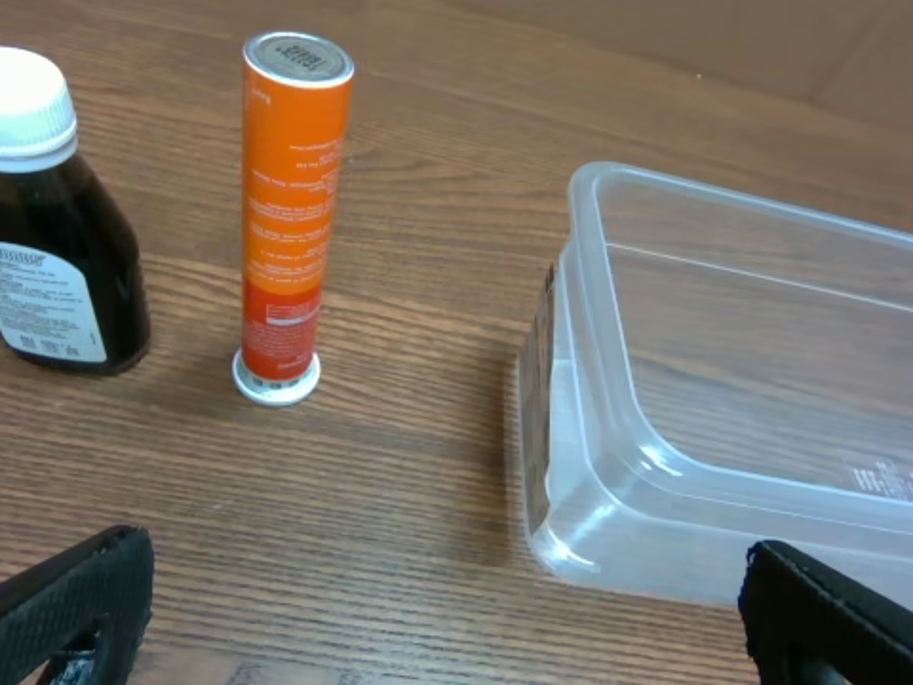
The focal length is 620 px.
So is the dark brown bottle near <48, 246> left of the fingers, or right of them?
left

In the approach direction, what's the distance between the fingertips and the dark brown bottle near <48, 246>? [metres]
roughly 0.106 m

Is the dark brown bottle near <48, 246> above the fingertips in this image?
yep

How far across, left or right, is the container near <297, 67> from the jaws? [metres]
0.036 m left

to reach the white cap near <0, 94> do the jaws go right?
nope

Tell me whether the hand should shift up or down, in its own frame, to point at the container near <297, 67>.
up

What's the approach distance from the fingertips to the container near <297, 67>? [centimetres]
roughly 9.4 cm

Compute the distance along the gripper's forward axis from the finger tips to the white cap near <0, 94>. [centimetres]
roughly 9.7 cm

